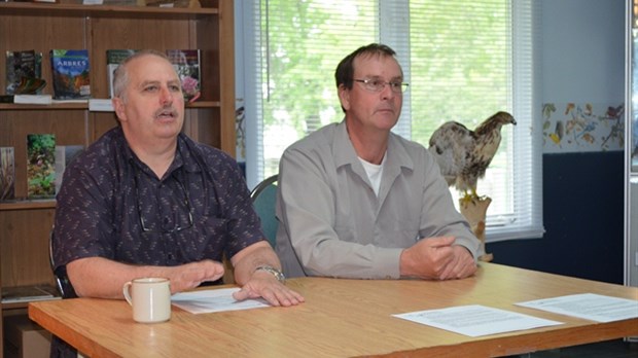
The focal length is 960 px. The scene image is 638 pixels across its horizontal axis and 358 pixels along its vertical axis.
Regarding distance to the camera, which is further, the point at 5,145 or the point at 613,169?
the point at 613,169

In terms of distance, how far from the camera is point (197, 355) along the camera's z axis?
1.71 meters

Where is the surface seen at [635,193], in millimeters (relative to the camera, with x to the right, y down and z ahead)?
(1683, 79, 5094)

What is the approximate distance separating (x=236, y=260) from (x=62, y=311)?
651mm

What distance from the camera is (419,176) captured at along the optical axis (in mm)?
3070

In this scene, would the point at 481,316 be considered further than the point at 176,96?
No

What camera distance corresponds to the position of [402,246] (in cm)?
302

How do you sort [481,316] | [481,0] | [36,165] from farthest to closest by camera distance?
[481,0]
[36,165]
[481,316]

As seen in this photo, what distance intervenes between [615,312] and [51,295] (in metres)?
2.64

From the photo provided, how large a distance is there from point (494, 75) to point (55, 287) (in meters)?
2.77

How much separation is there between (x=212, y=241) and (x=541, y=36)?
3.42 meters

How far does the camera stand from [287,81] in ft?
15.9

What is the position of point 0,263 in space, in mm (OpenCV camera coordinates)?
(-1390, 371, 4180)

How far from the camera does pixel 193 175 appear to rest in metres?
2.76

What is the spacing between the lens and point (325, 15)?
194 inches

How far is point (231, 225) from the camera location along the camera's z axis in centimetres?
276

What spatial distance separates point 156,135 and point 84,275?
1.63ft

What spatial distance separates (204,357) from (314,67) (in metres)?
3.36

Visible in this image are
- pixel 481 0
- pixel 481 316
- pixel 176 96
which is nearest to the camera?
pixel 481 316

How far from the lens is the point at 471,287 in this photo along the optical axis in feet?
7.95

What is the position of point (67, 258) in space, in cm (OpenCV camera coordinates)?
(-64, 20, 242)

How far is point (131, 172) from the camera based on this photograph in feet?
8.73
